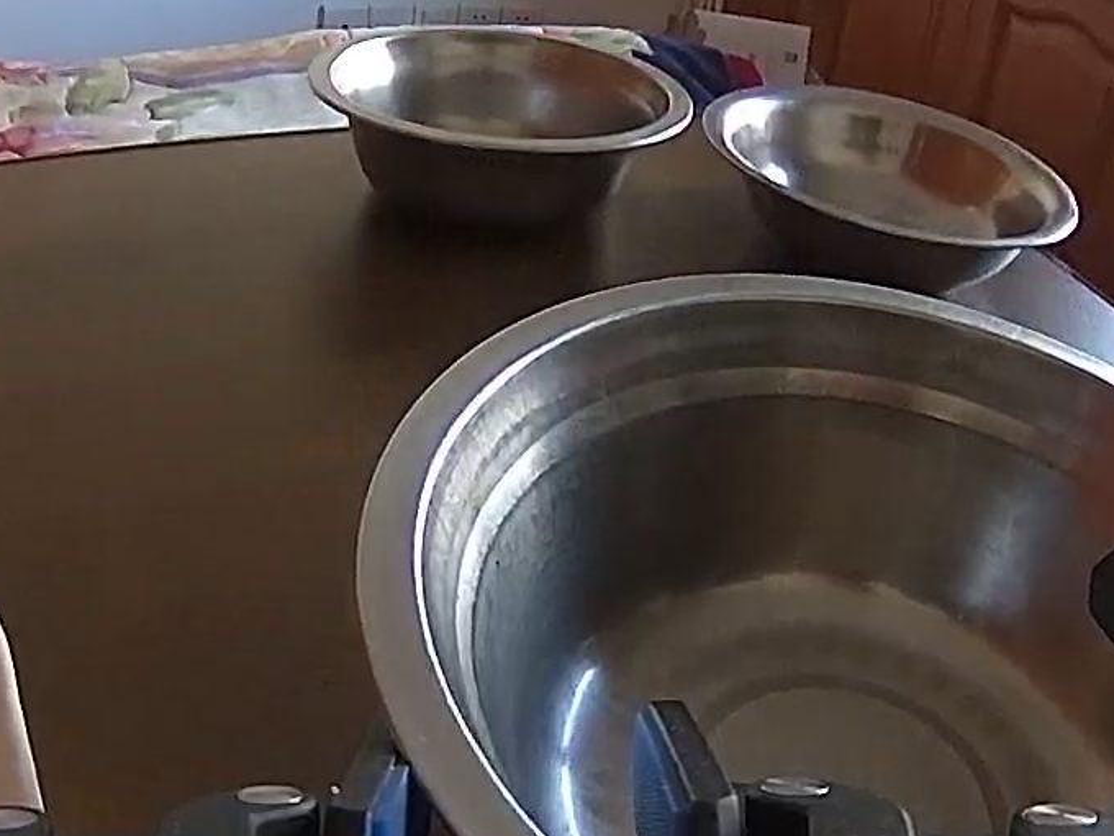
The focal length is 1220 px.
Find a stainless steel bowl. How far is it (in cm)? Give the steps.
Position in the image: (490, 143)
Edge pixels: (349, 123), (680, 133)
Size in the image = sqrt((680 - 349)**2 + (133 - 123)**2) = 331 px
True size ~ 10.6 cm
Distance from the camera = focal length * true size / size in the image = 1220 * 10.6 / 331 = 39.1 cm
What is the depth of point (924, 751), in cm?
20.9
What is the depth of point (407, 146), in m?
0.37
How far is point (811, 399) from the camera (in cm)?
22.9
